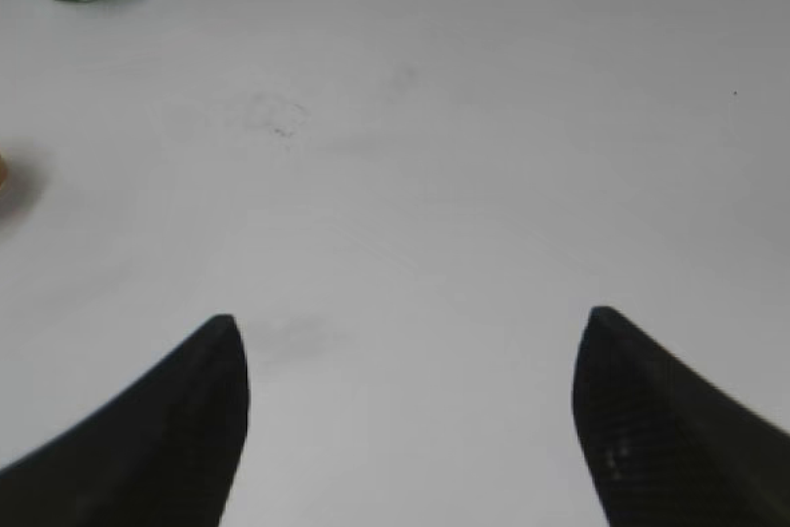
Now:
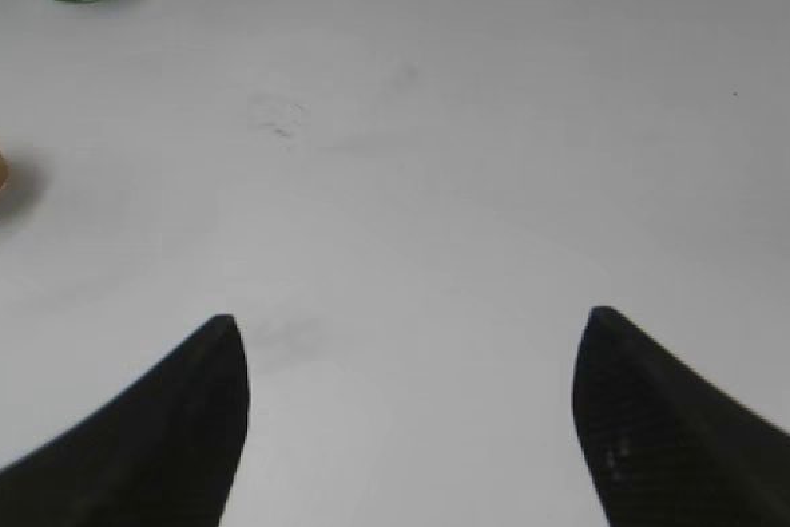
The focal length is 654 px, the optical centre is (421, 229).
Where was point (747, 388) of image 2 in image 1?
[745, 387]
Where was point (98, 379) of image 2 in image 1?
[96, 378]
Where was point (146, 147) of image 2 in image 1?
[145, 147]
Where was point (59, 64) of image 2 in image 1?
[58, 64]
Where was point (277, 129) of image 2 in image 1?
[275, 128]
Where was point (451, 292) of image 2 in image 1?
[449, 291]
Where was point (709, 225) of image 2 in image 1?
[707, 224]
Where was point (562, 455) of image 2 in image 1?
[559, 454]
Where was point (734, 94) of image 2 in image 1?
[733, 93]
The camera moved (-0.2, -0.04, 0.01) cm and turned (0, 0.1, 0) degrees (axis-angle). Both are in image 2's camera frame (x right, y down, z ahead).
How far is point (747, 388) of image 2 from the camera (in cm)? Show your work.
In image 1: (745, 387)
Lens distortion: small
Corrected for the turn = (745, 387) rotated by (0, -0.1, 0) degrees = (744, 387)
Shift in x = 744 - 747 = -3 px, too small to triangulate
Depth ≈ 34.3 cm
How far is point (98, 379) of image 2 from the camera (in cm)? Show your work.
In image 1: (96, 378)
Lens distortion: small
Corrected for the turn = (96, 378) rotated by (0, -0.1, 0) degrees = (95, 378)
Shift in x = 95 - 98 = -3 px, too small to triangulate
Depth ≈ 34.7 cm
